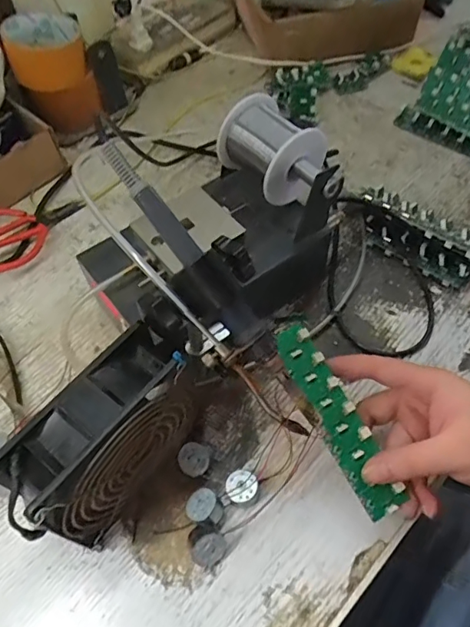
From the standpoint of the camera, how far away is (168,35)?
0.651 meters

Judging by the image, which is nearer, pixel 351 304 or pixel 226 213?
pixel 226 213

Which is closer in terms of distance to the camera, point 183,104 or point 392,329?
point 392,329

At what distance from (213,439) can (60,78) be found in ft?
1.379

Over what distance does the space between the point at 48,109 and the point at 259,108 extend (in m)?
0.296

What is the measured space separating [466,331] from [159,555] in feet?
0.998

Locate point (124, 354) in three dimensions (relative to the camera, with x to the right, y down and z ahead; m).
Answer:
(-0.068, 0.025, 0.311)

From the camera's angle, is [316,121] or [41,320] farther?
[316,121]

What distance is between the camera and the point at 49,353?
43.8 centimetres

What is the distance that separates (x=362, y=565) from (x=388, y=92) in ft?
1.650

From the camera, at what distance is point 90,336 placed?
446 millimetres

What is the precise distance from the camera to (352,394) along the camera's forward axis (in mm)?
406

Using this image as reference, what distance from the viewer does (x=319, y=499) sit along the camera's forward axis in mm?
360

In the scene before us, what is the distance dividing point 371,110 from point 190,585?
1.696 ft

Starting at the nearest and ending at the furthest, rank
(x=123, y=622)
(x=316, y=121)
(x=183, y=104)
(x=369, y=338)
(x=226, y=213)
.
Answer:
1. (x=123, y=622)
2. (x=226, y=213)
3. (x=369, y=338)
4. (x=316, y=121)
5. (x=183, y=104)

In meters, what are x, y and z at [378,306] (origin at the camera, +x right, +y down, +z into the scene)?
(0.129, -0.006, 0.447)

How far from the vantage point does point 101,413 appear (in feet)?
0.914

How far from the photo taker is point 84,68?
550 millimetres

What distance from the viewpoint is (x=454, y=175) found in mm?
519

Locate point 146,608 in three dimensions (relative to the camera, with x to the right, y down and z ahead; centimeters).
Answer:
(-5.8, 19.3, 32.9)

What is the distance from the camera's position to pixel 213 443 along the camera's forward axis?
1.274ft

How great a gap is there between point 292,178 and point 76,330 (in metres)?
0.229

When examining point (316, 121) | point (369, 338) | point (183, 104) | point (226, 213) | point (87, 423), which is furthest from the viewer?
point (183, 104)
